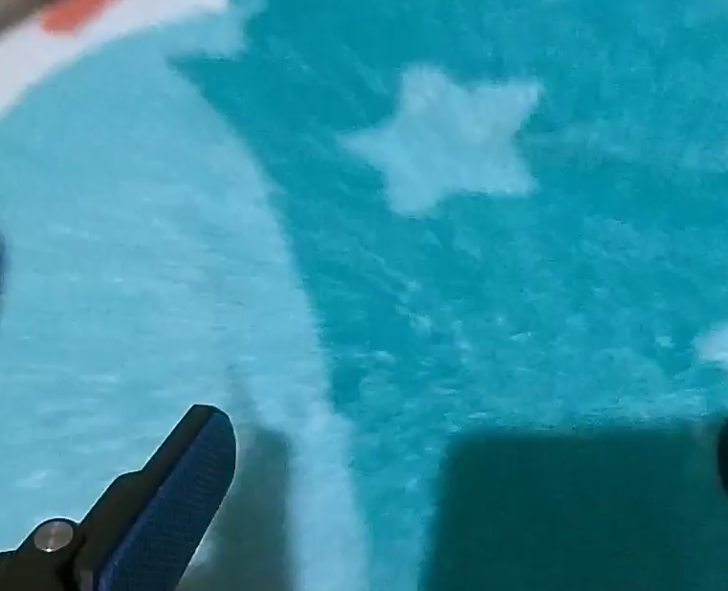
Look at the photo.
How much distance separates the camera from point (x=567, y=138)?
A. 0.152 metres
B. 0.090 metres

A

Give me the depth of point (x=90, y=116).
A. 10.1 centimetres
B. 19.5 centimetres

B

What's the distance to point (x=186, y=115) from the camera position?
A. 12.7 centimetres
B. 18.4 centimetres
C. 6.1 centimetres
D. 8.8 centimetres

B

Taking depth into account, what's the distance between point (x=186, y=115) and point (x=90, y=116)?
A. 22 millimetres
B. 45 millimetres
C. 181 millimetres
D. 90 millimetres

B

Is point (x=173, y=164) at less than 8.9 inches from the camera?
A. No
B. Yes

B

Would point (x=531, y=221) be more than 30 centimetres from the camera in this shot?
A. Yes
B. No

B

